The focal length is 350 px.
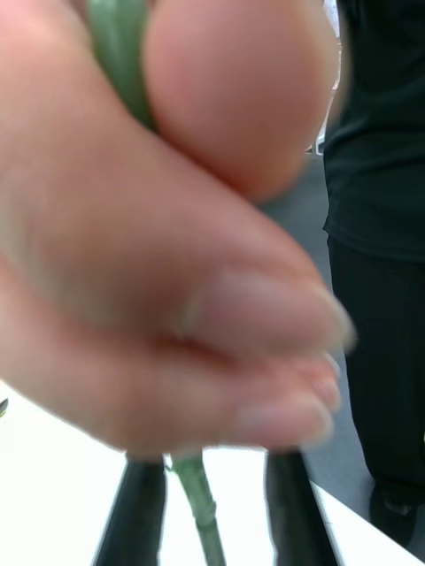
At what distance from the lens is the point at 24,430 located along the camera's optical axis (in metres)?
0.499

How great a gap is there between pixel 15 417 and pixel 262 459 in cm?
37.7

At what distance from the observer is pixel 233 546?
32.8 cm

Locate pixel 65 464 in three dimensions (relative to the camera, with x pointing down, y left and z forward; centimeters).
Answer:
(23.0, 18.1, 43.9)

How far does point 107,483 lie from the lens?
407 millimetres

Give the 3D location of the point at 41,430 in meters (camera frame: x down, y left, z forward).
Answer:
(0.209, 0.238, 0.492)

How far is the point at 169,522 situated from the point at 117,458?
10.7 centimetres

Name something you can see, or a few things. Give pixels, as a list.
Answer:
- green flower stem [199,508]

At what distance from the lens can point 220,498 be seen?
0.367m

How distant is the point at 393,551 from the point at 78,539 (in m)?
0.307

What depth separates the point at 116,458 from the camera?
430 millimetres

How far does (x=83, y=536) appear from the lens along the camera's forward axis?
36.5 centimetres

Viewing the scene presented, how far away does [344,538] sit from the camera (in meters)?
0.315

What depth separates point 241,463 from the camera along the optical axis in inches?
15.42
